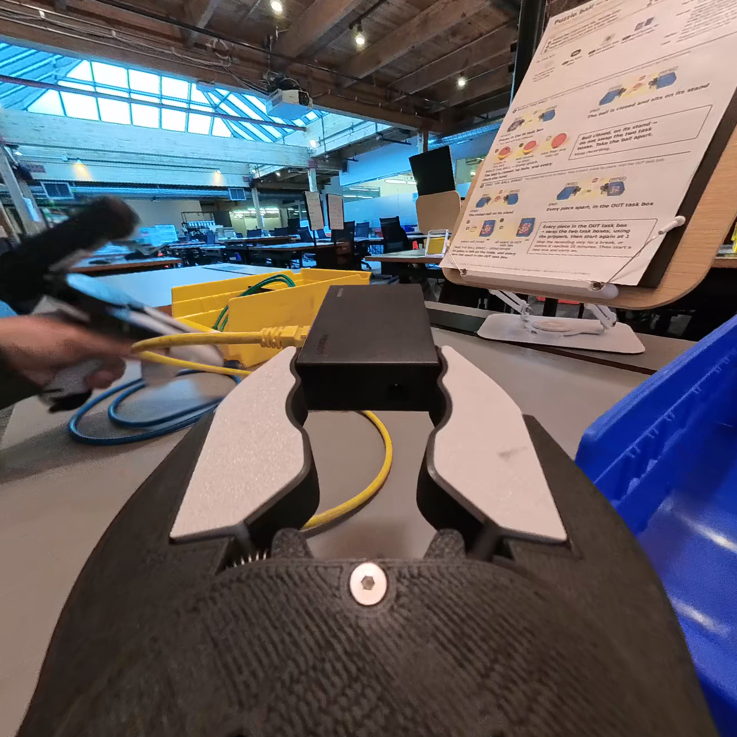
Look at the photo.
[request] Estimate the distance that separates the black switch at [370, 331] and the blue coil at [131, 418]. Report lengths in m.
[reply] 0.333 m
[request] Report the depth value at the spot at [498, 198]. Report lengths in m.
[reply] 0.491 m
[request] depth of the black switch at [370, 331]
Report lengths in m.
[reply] 0.133 m
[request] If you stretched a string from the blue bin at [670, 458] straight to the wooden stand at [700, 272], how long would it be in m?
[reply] 0.244 m
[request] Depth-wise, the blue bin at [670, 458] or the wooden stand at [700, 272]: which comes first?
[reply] the blue bin
